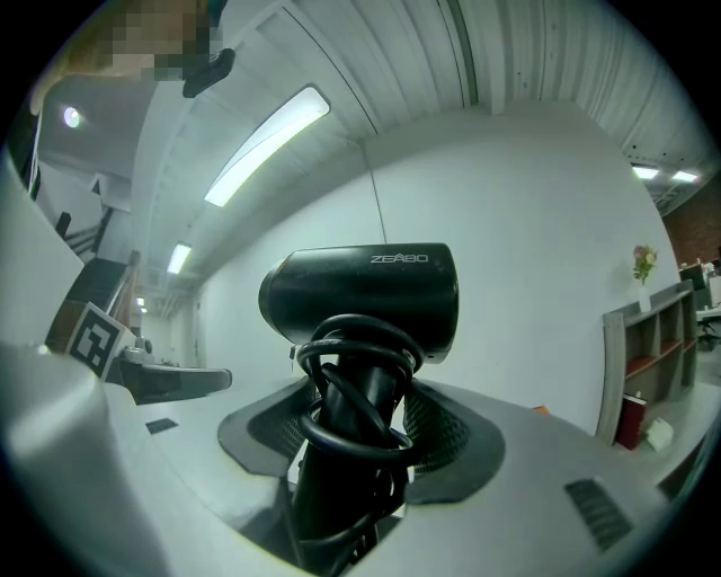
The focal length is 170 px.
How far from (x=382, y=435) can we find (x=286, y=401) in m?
0.047

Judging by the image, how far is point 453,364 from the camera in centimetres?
64.5

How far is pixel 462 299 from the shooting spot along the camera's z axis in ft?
2.198

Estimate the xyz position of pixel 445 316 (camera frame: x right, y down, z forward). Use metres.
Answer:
(0.043, 0.013, 0.082)

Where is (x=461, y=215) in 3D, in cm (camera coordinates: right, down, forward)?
(47.7, -35.8, 71.1)

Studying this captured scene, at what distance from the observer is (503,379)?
53.5cm

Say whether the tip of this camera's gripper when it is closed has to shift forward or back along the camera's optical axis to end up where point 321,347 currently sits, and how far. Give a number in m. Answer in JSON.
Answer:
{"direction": "back", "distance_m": 0.027}

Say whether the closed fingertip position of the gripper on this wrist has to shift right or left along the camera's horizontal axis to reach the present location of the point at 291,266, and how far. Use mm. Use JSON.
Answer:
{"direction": "left", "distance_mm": 39}

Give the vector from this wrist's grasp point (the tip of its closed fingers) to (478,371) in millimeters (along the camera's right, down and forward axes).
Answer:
(493, 285, 484)

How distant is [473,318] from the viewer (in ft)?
2.087

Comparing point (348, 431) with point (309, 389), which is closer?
point (348, 431)

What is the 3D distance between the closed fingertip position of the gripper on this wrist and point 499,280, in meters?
0.776

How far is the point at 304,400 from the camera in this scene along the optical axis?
0.268ft

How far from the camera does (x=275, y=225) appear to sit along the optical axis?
141.6 centimetres

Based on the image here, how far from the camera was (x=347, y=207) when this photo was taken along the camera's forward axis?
1.042 m

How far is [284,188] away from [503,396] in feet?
7.135

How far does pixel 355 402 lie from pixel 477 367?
766mm

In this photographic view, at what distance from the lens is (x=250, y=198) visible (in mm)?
1458

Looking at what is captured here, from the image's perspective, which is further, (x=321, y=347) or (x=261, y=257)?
(x=261, y=257)

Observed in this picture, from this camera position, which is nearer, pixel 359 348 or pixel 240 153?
pixel 359 348

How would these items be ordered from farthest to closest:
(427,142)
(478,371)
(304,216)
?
(304,216) > (427,142) > (478,371)

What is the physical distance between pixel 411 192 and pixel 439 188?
154mm

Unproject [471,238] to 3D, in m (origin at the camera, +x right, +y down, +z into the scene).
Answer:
(0.498, -0.237, 0.679)

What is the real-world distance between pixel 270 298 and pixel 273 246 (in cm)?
152.5

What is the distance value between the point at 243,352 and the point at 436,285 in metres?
1.891

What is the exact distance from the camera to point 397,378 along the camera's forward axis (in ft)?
0.284

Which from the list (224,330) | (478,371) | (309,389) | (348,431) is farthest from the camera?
(224,330)
